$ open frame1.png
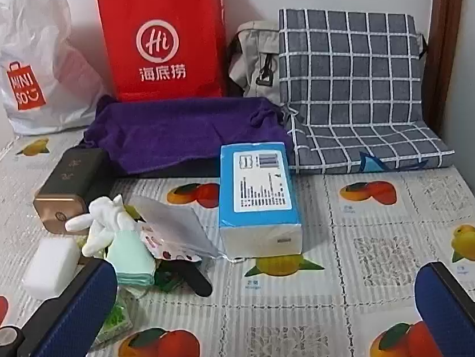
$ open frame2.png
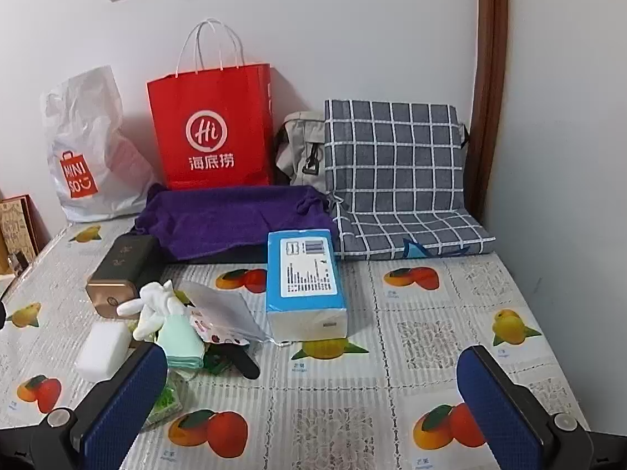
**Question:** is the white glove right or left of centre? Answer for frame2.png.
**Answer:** left

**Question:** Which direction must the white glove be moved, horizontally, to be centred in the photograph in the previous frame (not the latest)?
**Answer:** right

